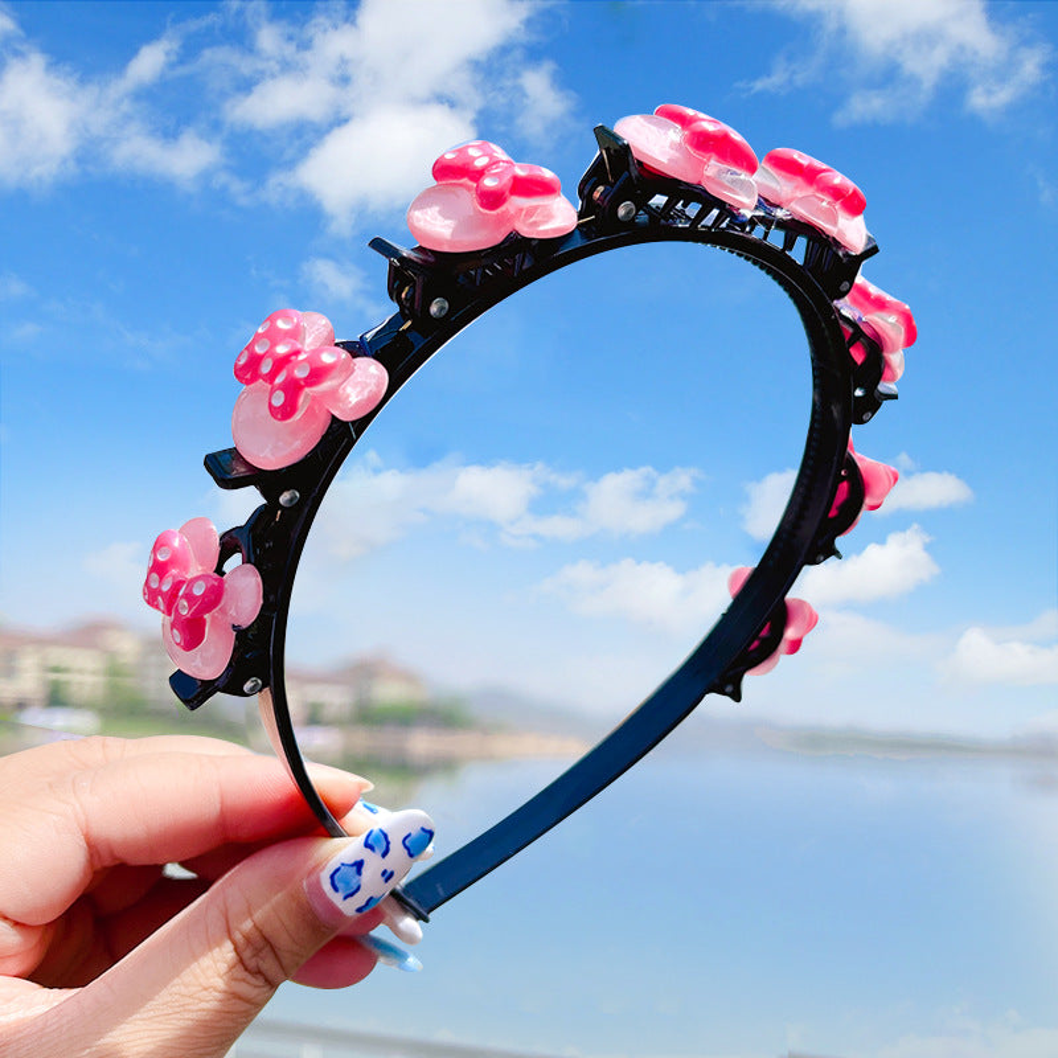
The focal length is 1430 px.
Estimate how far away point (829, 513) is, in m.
0.303
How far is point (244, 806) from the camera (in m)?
0.297
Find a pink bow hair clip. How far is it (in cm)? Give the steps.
Position in the image: (487, 201)
Opposite edges: (407, 208), (571, 203)
Apparent span = sqrt((571 - 407)^2 + (208 - 203)^2) = 164 px
True span: about 2.6 cm
Depth = focal length * true span / apparent span = 1430 * 2.6 / 164 = 22.7 cm
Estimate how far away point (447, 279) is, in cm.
22.8
